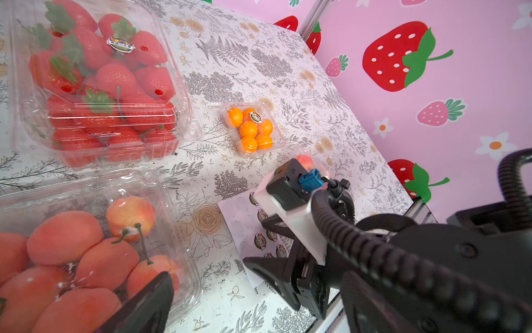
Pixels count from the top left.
Relative to the jaws, the side-to-side position of the sticker located at x=119, y=44 is 0.164 meters left.
Relative to the jaws, the side-to-side position of the strawberry box located at x=100, y=101 is 0.162 meters left.
Judging by the wrist camera, the tool tip reaches alignment with the sticker located at x=119, y=44 by moving up.
